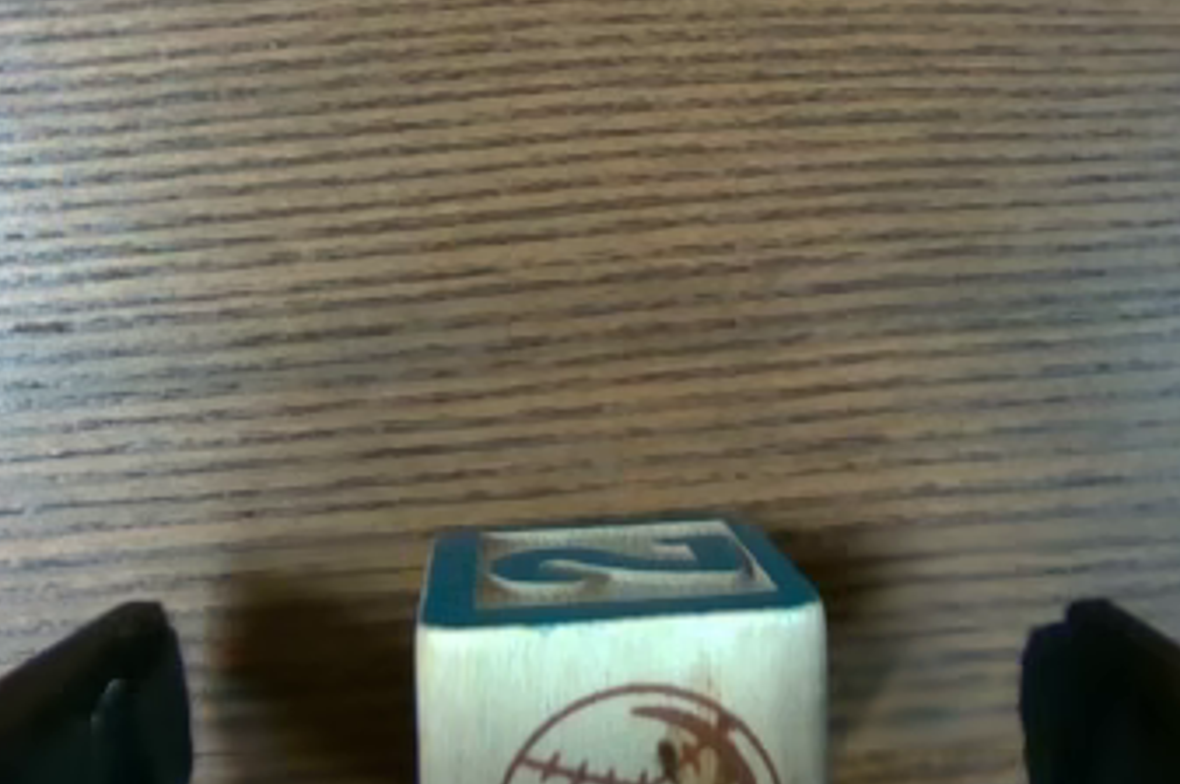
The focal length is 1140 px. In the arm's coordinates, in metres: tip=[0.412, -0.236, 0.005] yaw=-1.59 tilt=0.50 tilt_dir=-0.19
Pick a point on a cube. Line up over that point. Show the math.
Cube: at (625, 733)
Where the gripper would land: (614, 664)
Error right in the image ≈ 0.000 m
Error up in the image ≈ 0.001 m
Image right, in the arm's axes = (cos(yaw), sin(yaw)) = (cos(-1.59), sin(-1.59)) = (-0.019, -1.000)
Image up, in the arm's axes = (-sin(yaw), cos(yaw)) = (1.000, -0.019)
Move = error right × image right + error up × image up = 0.000 × (-0.019, -1.000) + 0.001 × (1.000, -0.019) = (0.001, 0.000) m
New position = tip + move = (0.412, -0.236) + (0.001, 0.000) = (0.413, -0.236) m
Distance to move = √(0.001² + 0.000²) = 0.001 m
Lined up before moving (within 0.02 m)? 0.001 < 0.02, so yes
